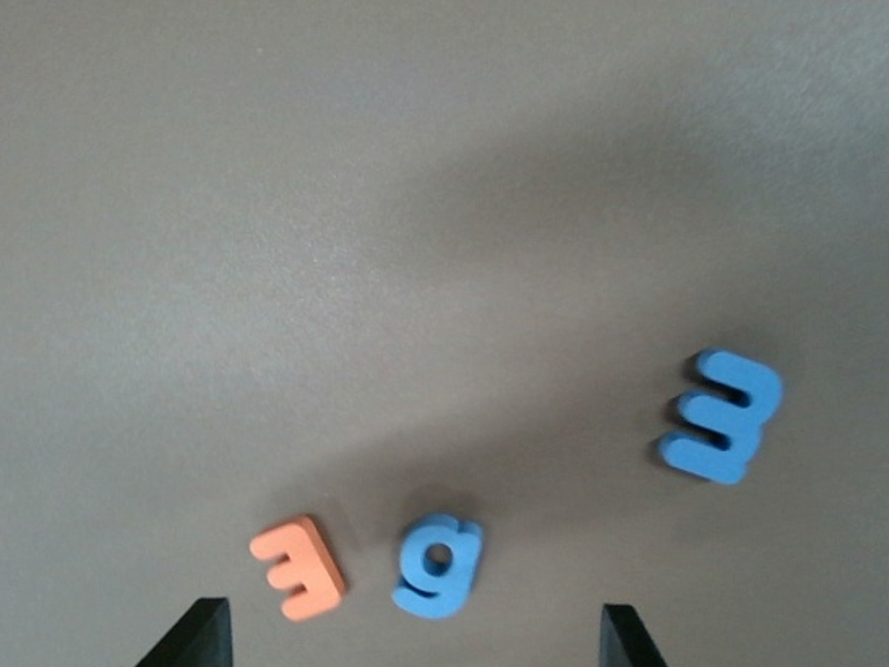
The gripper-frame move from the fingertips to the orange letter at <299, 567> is 4 cm to the left, 0 cm up and 4 cm forward.
